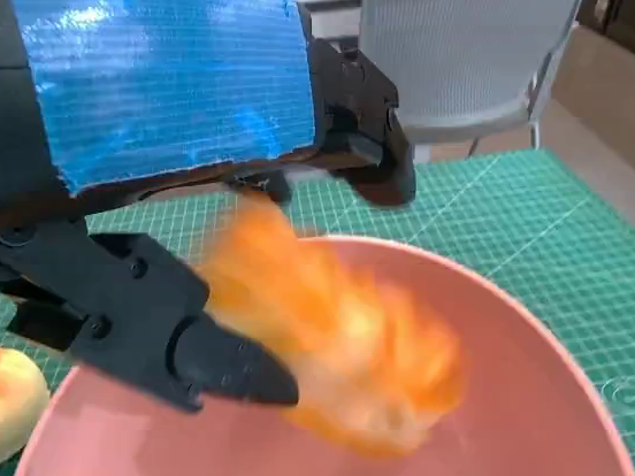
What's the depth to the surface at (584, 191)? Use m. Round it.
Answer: Looks like 0.40 metres.
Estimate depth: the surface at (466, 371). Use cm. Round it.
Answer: Looks like 20 centimetres.
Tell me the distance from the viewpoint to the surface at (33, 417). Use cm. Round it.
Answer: Close to 25 centimetres.
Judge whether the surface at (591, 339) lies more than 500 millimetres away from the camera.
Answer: no
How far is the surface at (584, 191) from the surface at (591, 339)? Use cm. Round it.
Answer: Roughly 17 centimetres in a straight line.
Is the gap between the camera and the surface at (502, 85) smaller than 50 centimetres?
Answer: no
